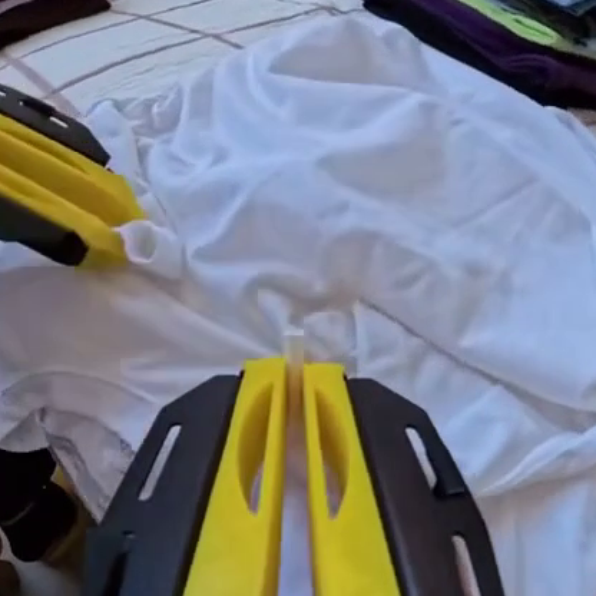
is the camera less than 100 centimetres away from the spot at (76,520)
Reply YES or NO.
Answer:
YES.
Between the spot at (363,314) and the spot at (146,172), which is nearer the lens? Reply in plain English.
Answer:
In the comparison between the spot at (146,172) and the spot at (363,314), the closer to the camera is the spot at (363,314).
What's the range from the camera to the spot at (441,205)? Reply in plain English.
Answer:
Along the camera's viewing axis, the spot at (441,205) is 24.4 centimetres out.
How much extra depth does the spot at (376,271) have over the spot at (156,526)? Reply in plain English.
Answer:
From the viewpoint, the spot at (376,271) is farther than the spot at (156,526) by approximately 13.5 centimetres.
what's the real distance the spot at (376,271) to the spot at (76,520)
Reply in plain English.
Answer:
The direct distance between the spot at (376,271) and the spot at (76,520) works out to 63.6 centimetres.
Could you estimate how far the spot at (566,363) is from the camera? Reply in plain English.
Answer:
In this image, the depth of the spot at (566,363) is roughly 17.6 centimetres.
